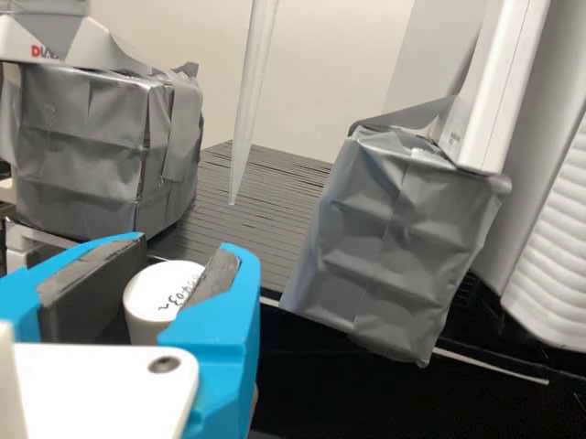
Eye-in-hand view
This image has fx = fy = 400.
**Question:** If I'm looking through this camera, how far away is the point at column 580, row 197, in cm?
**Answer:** Approximately 18.8 cm

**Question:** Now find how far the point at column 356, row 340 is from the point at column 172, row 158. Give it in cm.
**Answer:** Approximately 18.1 cm

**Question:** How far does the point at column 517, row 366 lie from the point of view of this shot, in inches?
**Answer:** Approximately 10.2 in

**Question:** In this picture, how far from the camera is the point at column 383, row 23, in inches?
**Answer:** Approximately 26.0 in

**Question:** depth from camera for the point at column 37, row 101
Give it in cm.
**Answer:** Approximately 25.6 cm

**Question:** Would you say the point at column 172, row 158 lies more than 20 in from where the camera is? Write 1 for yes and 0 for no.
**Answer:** 0

